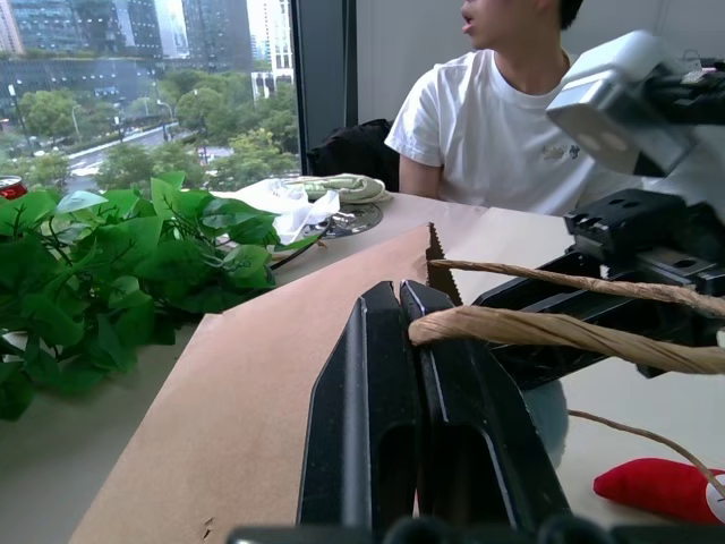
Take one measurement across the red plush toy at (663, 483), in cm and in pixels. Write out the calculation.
Real size: about 2.7 cm
Opposite edges: (657, 512), (669, 461)
Size in the image = sqrt((669 - 657)^2 + (512 - 461)^2) = 52 px
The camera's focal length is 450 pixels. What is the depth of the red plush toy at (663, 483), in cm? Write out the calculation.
Depth = focal length * real size / size in the image = 450 * 2.7 / 52 = 23.4 cm
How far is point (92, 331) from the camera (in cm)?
35.1
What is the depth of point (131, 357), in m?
0.355
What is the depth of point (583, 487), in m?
0.273
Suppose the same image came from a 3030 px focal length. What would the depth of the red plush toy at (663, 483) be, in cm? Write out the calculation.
Depth = focal length * real size / size in the image = 3030 * 2.7 / 52 = 157.3 cm
